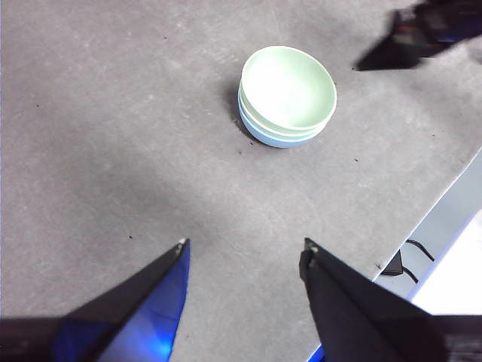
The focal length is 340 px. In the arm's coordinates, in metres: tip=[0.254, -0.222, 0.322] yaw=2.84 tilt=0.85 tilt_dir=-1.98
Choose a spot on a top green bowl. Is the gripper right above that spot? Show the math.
Top green bowl: at (288, 88)
Spot straight below the gripper: (216, 326)
Offset right in the image ≈ 0.096 m
Offset up in the image ≈ 0.334 m
Image right, in the arm's axes = (cos(yaw), sin(yaw)) = (cos(2.84), sin(2.84)) = (-0.955, 0.297)
Image up, in the arm's axes = (-sin(yaw), cos(yaw)) = (-0.297, -0.955)
Move = offset right × image right + offset up × image up = 0.096 × (-0.955, 0.297) + 0.334 × (-0.297, -0.955) = (-0.191, -0.290) m
Goal = tip + move = (0.254, -0.222) + (-0.191, -0.290) = (0.063, -0.512) m
Length of the move = √((-0.191)² + (-0.290)²) = 0.347 m
Lined up (within 0.02 m)? 0.347 ≥ 0.02, so no
